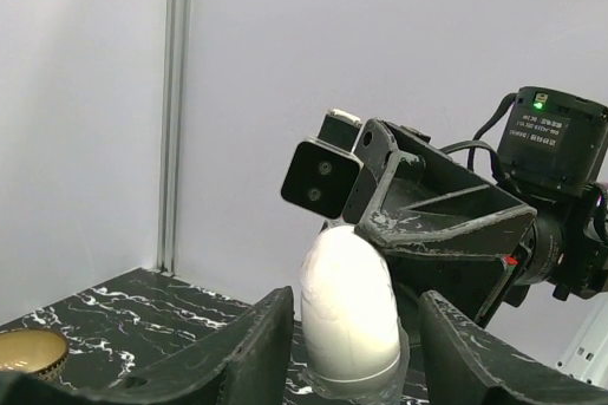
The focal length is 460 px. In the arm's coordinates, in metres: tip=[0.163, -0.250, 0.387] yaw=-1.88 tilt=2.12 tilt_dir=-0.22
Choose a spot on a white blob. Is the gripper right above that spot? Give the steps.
White blob: at (350, 315)
Spot straight below the gripper: (354, 302)
Error right in the picture ~ -0.002 m
Error up in the picture ~ -0.032 m
Picture right, in the arm's axes = (cos(yaw), sin(yaw)) = (cos(-1.88), sin(-1.88)) = (-0.304, -0.953)
Picture up, in the arm's axes = (-sin(yaw), cos(yaw)) = (0.953, -0.304)
Move = error right * picture right + error up * picture up = -0.002 * (-0.304, -0.953) + (-0.032) * (0.953, -0.304) = (-0.030, 0.012) m
New position = tip + move = (0.163, -0.250) + (-0.030, 0.012) = (0.133, -0.238) m
Length of the move = sqrt((-0.030)**2 + 0.012**2) = 0.032 m
Lined up (within 0.02 m)? 0.032 >= 0.02, so no
